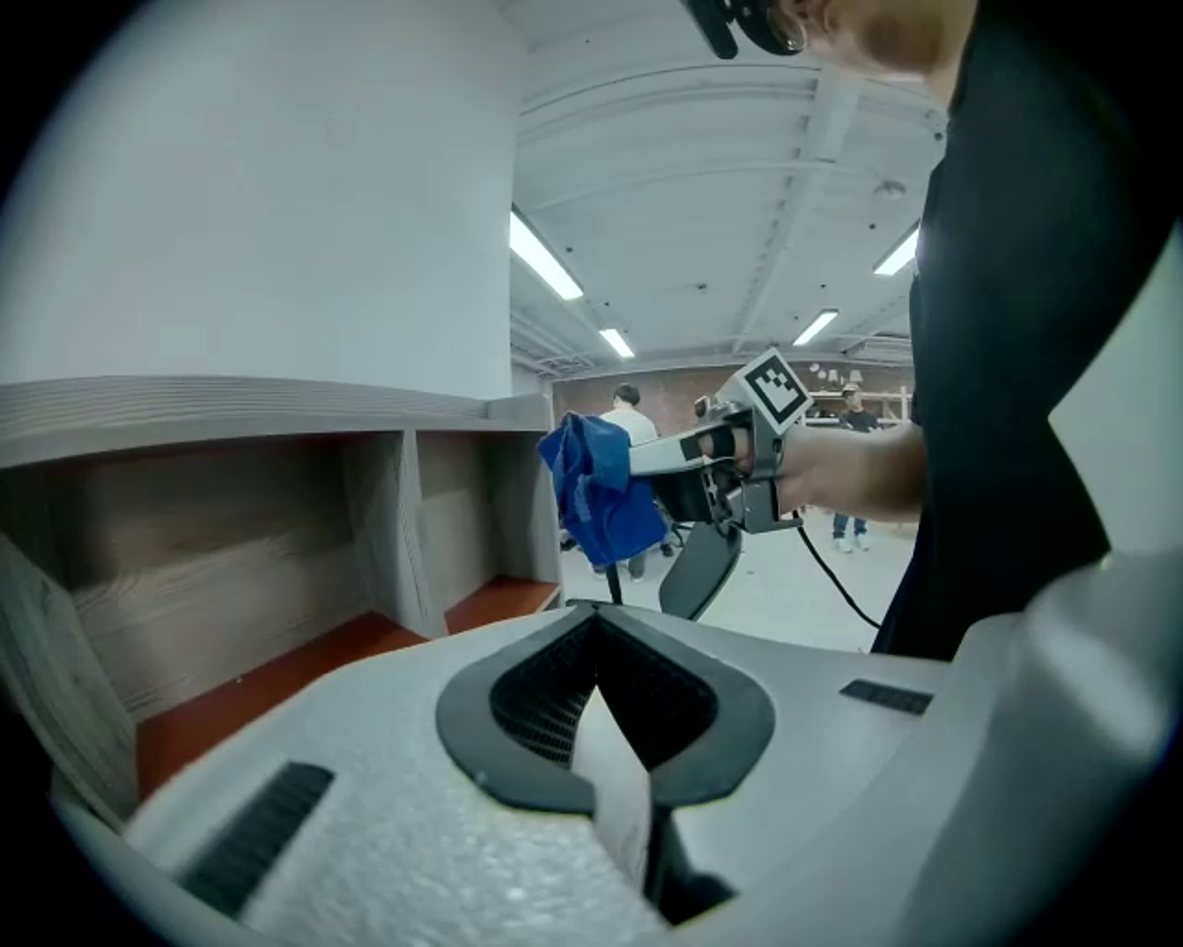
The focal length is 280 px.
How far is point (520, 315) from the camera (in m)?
3.195
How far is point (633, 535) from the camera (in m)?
0.230
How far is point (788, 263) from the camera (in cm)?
208.9
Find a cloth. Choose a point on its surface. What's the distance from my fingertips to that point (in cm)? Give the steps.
Where the fingertips would meet: pixel (610, 596), depth: about 11.0 cm
Cloth: pixel (597, 483), depth: about 19.8 cm
Forward = object depth - fingertip depth = 19.8 - 11.0 = 8.8 cm
Right of the fingertips: about -0.3 cm
Down from the fingertips: about -4.2 cm
Straight-line distance = sqrt(forward^2 + right^2 + down^2) = sqrt(8.8^2 + (-0.3)^2 + (-4.2)^2) = 9.8 cm
